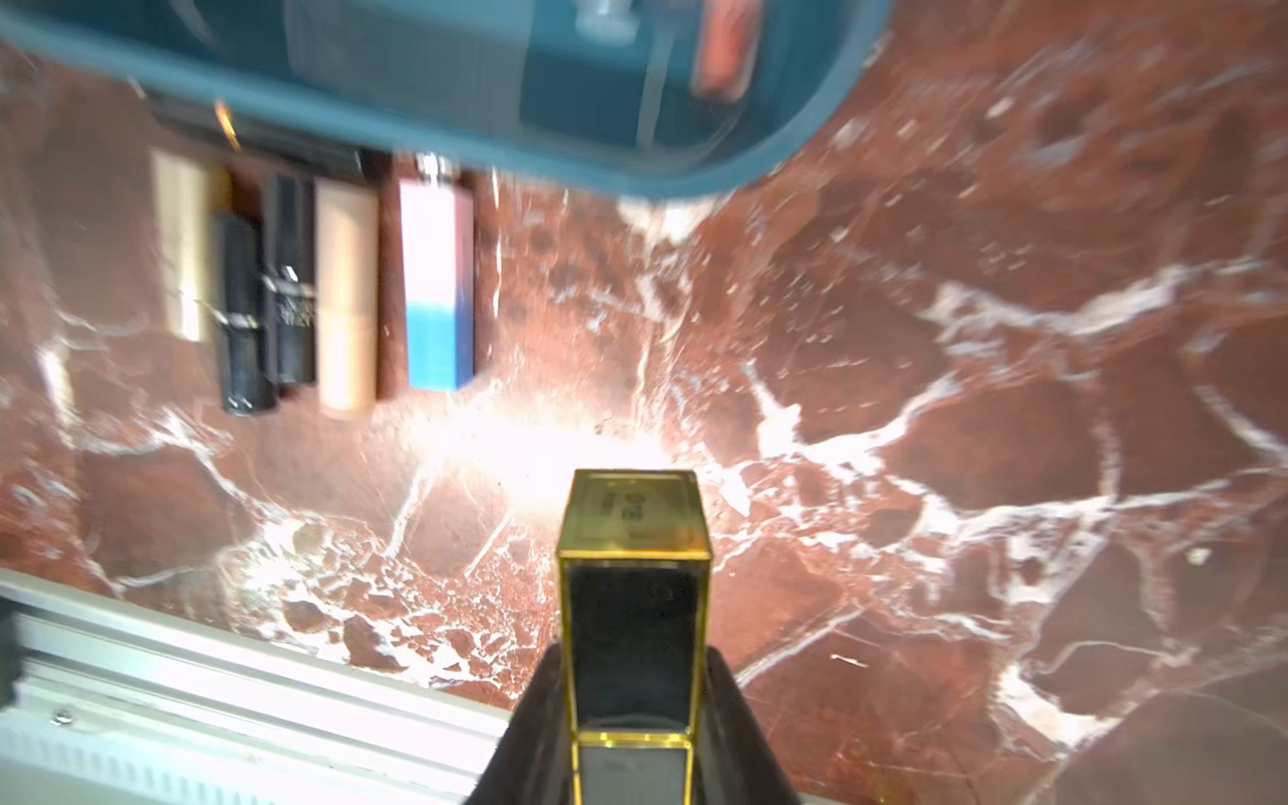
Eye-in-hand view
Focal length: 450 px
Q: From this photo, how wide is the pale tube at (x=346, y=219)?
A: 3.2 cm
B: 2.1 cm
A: B: 2.1 cm
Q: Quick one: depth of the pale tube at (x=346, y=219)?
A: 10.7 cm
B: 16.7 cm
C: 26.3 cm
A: B: 16.7 cm
